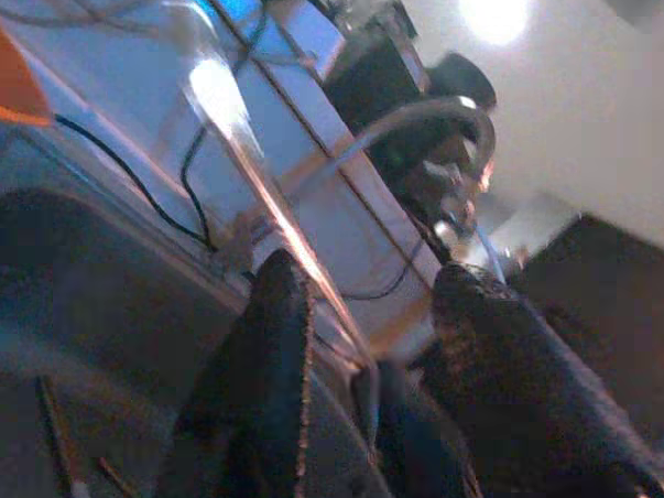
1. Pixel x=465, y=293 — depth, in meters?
0.085
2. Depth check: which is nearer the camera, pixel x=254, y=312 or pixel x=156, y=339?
pixel x=254, y=312
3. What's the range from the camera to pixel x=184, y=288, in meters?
0.469
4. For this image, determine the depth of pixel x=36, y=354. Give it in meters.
0.417
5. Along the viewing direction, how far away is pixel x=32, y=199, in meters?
0.324
